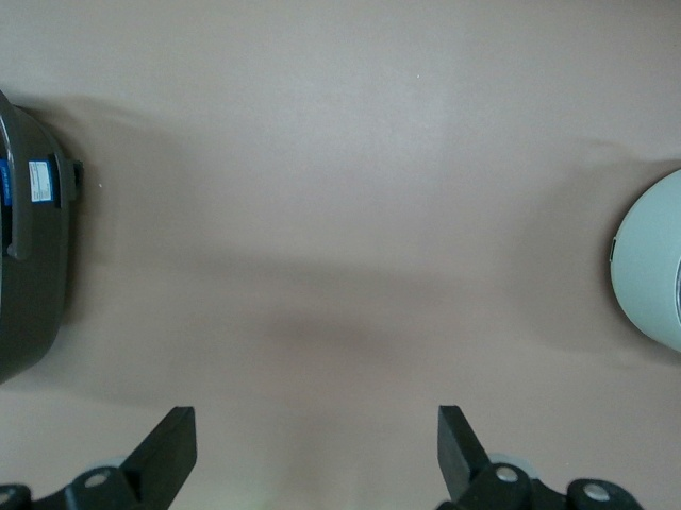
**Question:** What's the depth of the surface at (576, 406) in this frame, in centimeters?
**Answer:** 59 centimeters

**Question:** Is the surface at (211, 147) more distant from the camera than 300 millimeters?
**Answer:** yes

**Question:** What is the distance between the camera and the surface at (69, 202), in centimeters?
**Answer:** 55 centimeters

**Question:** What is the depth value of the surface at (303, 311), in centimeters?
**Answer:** 57 centimeters

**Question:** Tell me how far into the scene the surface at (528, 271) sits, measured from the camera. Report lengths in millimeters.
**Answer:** 556 millimeters

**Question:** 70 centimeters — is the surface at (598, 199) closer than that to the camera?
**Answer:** yes

